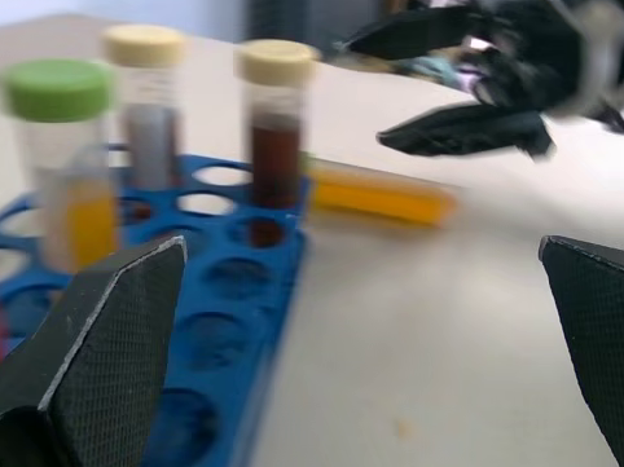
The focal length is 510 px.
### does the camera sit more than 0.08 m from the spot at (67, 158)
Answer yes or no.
yes

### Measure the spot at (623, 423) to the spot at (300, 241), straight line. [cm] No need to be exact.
23 cm

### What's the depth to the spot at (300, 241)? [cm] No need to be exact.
30 cm

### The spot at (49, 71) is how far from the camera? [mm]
162 mm

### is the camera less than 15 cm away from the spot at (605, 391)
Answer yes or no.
yes

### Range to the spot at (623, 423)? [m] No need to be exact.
0.07 m

